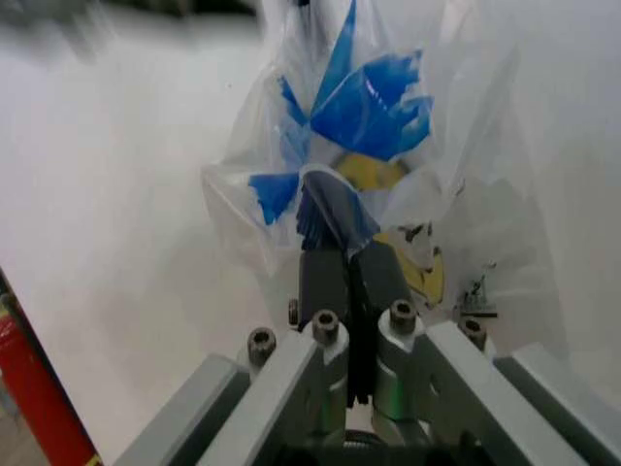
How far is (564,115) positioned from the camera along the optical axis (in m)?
0.31

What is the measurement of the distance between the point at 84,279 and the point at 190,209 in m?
0.29

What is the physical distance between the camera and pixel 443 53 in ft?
1.07

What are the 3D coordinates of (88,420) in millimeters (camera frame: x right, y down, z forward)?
(-513, 322, 728)

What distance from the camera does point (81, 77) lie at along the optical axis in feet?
1.54

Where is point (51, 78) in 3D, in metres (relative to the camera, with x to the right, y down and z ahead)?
(-0.400, -0.186, 0.486)

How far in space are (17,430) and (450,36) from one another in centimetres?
205.0

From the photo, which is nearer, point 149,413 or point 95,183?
point 95,183

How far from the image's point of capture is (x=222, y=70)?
0.40 meters

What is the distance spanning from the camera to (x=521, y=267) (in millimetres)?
360

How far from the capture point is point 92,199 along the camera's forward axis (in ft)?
1.75

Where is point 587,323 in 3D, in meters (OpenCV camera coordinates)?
(0.319, 0.074, 0.355)

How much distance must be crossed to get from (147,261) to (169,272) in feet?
0.14

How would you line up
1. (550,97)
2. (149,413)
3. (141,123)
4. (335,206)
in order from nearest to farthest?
1. (335,206)
2. (550,97)
3. (141,123)
4. (149,413)

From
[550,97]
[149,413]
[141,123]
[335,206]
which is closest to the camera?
[335,206]

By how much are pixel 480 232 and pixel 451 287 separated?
5.9 cm

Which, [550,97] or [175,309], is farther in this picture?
[175,309]

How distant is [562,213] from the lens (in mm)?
333

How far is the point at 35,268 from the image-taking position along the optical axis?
0.63 metres

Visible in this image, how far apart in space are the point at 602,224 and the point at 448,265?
0.15 metres

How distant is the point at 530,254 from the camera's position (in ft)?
1.16
